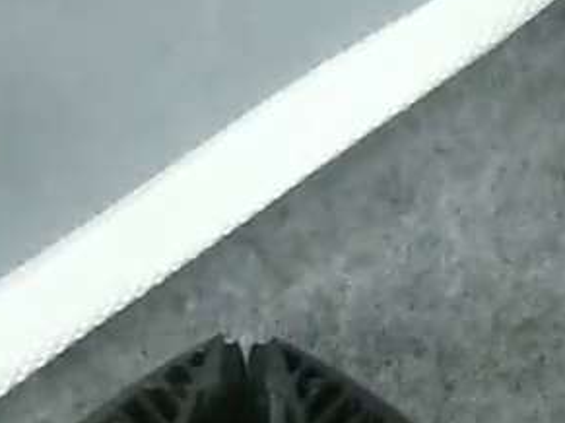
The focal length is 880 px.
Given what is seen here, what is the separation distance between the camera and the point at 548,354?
0.485ft

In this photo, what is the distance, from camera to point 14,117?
0.14m

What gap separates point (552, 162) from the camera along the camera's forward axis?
6.03 inches

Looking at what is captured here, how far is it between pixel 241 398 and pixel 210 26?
6.2 cm

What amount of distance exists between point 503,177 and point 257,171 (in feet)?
0.14

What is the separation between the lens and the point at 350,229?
0.15 meters

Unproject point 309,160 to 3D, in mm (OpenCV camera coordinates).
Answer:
(4, -8, 143)

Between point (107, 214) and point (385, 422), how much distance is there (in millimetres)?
56

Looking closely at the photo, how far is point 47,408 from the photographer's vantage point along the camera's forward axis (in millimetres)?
135

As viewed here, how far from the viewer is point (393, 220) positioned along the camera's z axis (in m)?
0.15

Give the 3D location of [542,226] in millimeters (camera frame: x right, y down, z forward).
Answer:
(45, 3, 151)

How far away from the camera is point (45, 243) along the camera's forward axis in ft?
0.45

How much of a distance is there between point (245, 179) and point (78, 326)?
1.35 inches

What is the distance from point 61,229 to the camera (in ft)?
0.46

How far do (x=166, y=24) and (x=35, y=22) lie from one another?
2.0cm

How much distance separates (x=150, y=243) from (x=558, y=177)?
71 millimetres

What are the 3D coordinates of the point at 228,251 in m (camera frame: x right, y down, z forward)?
(-0.009, 0.006, 0.142)

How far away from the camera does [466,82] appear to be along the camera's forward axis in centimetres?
15.3
